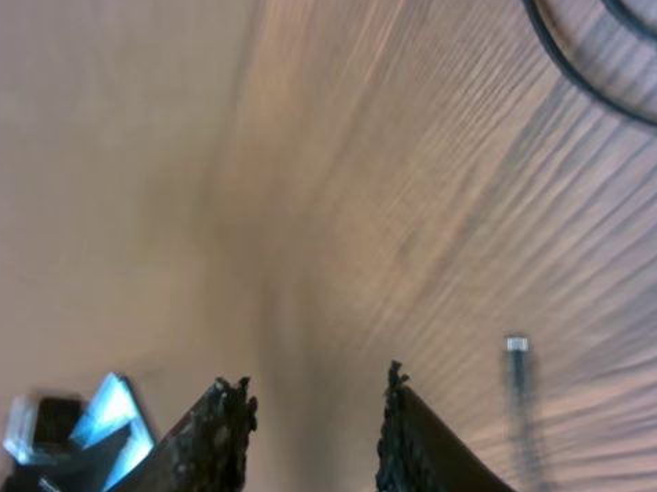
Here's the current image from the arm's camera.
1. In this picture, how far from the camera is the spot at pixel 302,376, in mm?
449
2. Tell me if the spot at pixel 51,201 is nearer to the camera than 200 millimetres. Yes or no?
no
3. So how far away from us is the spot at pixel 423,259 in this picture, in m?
0.291
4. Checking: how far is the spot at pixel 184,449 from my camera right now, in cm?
6.4
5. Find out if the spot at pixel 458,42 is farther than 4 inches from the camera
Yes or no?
yes
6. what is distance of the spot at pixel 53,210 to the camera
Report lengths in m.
0.481
